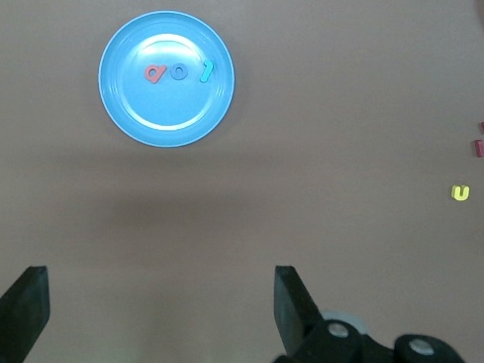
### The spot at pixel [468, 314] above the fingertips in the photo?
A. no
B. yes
A.

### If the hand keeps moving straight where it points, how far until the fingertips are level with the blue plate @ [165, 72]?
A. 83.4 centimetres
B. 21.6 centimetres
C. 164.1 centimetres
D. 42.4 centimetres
D.

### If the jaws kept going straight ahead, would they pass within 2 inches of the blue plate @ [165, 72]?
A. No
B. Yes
A.

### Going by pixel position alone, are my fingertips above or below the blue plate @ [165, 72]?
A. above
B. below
B.

